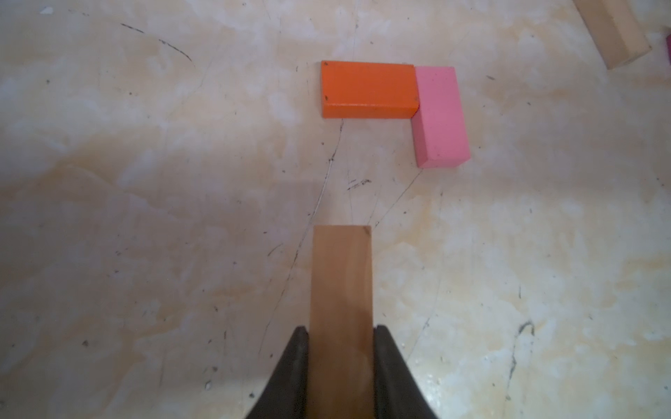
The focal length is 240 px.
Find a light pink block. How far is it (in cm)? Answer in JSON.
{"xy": [439, 125], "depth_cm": 14.7}
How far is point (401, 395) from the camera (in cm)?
6.1
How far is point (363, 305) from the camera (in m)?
0.090
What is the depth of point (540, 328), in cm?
14.9
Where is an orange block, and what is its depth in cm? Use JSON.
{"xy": [364, 89], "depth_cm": 14.4}
